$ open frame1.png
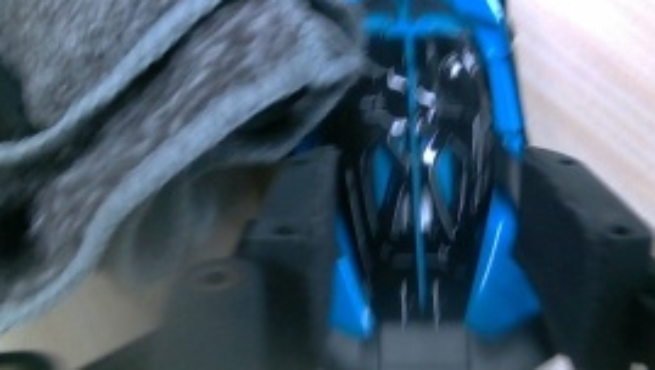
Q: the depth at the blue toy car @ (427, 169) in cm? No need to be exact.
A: 12
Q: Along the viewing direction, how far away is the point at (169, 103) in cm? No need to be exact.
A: 10
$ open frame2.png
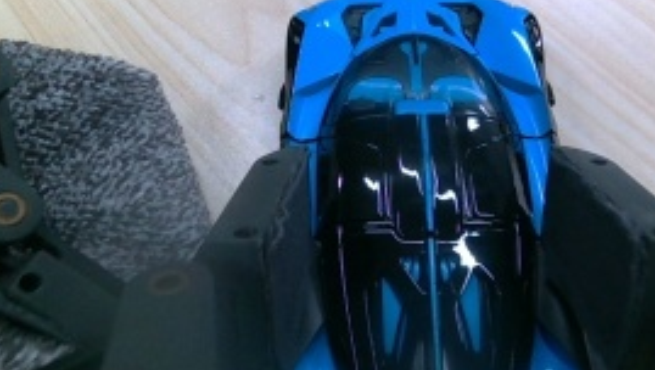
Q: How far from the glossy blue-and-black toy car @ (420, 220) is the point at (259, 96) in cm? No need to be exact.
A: 8
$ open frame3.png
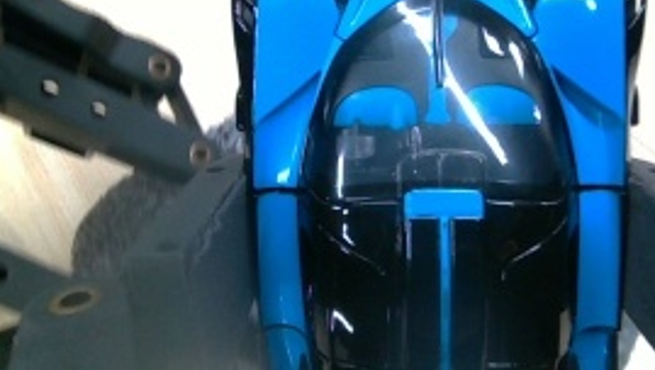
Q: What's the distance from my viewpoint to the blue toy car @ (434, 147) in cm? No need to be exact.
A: 7
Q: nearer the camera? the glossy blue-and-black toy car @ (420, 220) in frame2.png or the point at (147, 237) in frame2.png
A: glossy blue-and-black toy car @ (420, 220) in frame2.png
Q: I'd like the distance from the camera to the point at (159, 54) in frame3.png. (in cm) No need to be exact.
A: 12
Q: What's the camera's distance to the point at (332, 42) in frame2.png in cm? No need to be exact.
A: 14
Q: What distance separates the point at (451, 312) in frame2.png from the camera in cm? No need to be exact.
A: 9
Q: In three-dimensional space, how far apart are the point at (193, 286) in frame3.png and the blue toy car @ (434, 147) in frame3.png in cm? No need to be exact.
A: 4
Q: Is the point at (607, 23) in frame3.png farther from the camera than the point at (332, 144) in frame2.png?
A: No
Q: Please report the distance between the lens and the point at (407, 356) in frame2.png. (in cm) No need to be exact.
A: 9
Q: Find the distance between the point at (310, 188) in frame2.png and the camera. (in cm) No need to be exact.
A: 10
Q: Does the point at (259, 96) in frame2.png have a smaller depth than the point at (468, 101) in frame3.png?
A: No
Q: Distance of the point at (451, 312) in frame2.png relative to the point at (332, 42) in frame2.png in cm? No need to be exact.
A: 8
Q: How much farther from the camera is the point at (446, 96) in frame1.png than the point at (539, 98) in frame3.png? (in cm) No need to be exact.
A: 6
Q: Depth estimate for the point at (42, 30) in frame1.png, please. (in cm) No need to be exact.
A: 13
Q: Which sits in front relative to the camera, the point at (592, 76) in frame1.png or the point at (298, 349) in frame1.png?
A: point at (298, 349) in frame1.png
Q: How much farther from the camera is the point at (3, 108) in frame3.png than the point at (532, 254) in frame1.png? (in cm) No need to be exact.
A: 3
